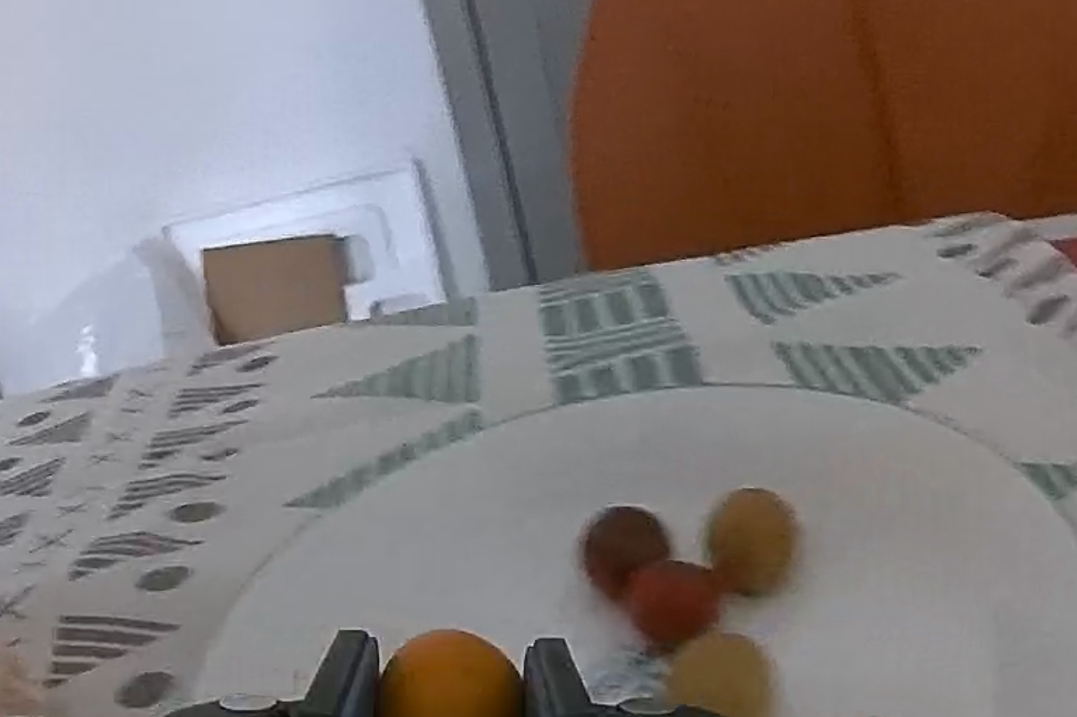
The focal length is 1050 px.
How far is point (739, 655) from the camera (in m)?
0.220
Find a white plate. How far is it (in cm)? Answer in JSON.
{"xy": [947, 605], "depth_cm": 22.1}
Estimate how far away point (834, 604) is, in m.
0.245
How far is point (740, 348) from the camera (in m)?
0.395
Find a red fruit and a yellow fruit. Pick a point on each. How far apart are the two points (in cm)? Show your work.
Red fruit: at (674, 605), depth: about 24.8 cm
Yellow fruit: at (447, 712), depth: about 11.7 cm
Difference across the image: about 5.5 cm
Depth difference = 24.8 - 11.7 = 13.1 cm
Straight-line distance = sqrt(difference across the image^2 + depth difference^2) = sqrt(5.5^2 + 13.1^2) = 14.2 cm
